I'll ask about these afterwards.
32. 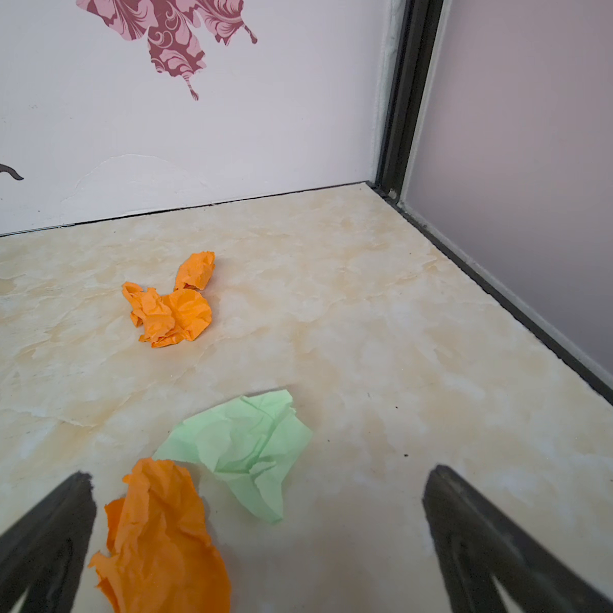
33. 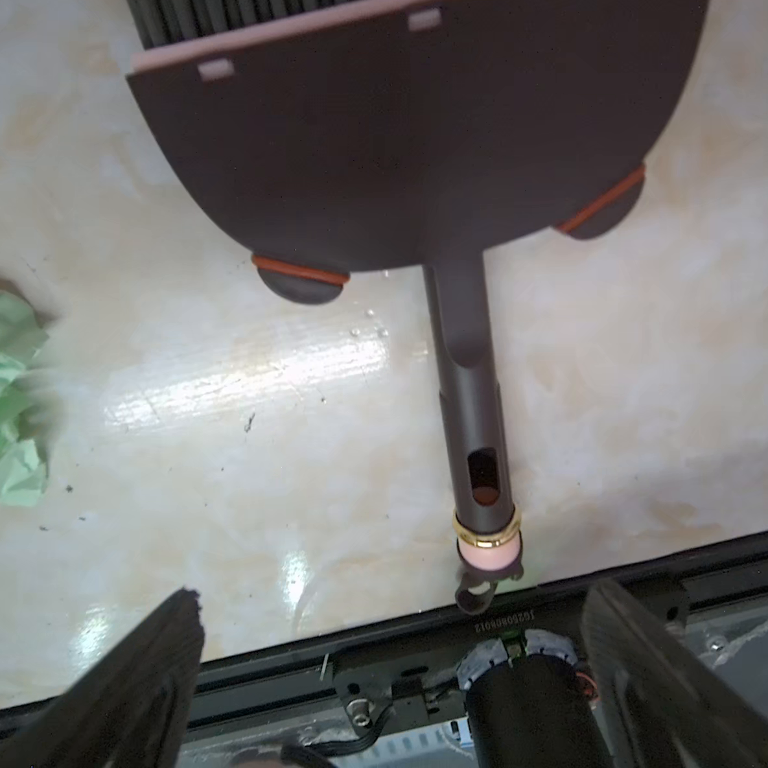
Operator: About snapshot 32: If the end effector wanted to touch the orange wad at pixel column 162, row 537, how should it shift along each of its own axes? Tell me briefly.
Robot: That's 4.2 cm left, 7.5 cm down and 3.1 cm forward.
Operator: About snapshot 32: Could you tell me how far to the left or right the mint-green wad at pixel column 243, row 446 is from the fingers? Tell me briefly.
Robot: Something like 0.6 cm left.
